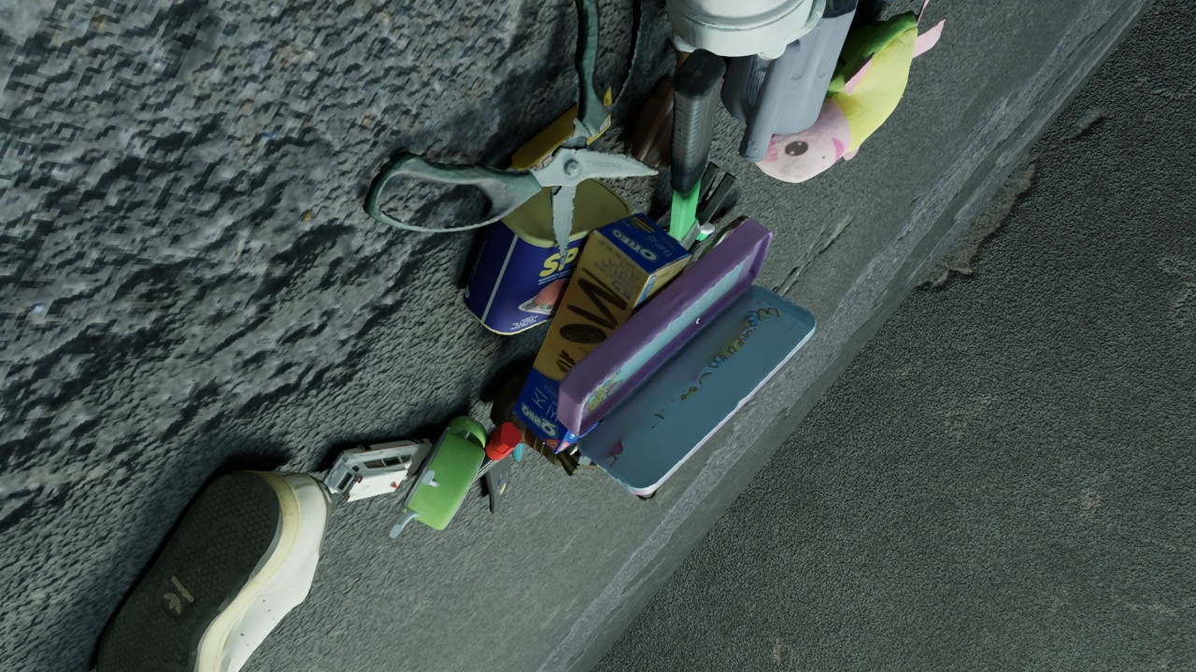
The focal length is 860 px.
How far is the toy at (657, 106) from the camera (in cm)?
64.6
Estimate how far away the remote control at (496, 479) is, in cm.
92.2
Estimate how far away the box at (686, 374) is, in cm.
62.9
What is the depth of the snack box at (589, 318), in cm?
66.7
